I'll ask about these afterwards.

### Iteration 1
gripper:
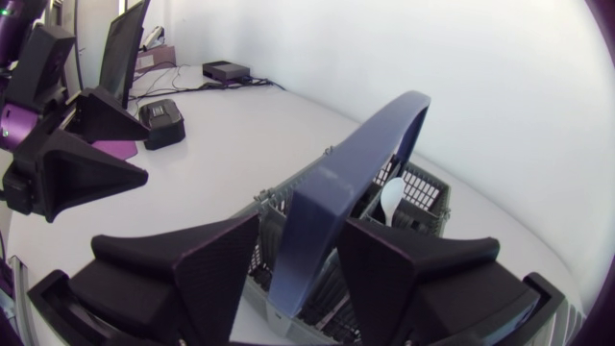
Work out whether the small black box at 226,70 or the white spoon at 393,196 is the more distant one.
The small black box


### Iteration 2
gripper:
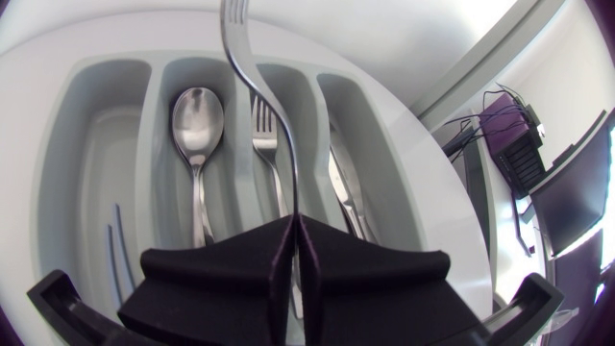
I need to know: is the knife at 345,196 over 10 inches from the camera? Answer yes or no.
No


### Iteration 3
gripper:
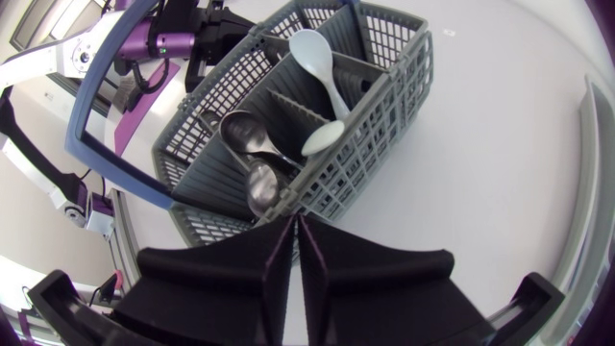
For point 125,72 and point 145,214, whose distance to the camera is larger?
Point 145,214

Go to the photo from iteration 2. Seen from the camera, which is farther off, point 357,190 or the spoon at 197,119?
Point 357,190

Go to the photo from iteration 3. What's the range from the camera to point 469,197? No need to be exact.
6 inches

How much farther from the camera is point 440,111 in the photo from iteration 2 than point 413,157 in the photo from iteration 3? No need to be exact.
6 inches

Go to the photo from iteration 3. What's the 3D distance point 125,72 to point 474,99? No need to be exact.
17 inches

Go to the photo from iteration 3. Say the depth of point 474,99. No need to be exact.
7 inches

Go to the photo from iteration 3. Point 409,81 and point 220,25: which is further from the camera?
Point 220,25

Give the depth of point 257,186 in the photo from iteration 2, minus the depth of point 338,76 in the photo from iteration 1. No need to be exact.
-18 inches

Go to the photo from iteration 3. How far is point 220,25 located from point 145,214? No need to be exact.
14 inches

